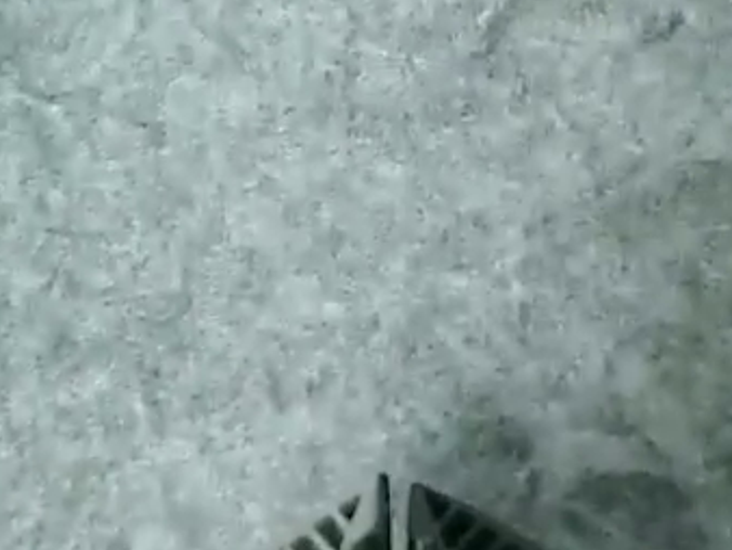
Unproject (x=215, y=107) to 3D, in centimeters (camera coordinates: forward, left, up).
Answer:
(17.4, 2.5, 2.8)

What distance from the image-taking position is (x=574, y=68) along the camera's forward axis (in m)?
0.16

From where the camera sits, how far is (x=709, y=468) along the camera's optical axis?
0.14 metres

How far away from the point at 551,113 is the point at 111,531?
0.313ft

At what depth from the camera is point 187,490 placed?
0.489ft

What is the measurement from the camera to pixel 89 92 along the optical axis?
0.18 meters

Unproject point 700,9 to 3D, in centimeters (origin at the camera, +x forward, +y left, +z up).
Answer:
(16.4, -5.6, 4.5)

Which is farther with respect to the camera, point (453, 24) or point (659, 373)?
point (453, 24)

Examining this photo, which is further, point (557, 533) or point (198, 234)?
point (198, 234)

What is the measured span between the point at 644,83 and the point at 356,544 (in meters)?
0.09

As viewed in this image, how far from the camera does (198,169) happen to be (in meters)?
0.17

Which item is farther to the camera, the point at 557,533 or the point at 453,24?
the point at 453,24

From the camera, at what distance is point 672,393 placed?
142 mm

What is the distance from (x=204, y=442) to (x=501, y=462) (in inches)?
1.79

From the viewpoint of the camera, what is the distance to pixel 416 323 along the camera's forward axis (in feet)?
0.50

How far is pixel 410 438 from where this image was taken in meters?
0.15

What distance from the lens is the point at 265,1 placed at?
180 millimetres

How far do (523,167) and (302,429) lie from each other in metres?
0.06

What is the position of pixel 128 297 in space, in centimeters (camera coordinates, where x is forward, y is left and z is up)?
(16.3, 3.8, -0.4)

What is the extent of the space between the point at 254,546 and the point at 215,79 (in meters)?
0.08

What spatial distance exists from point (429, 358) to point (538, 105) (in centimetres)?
4.7
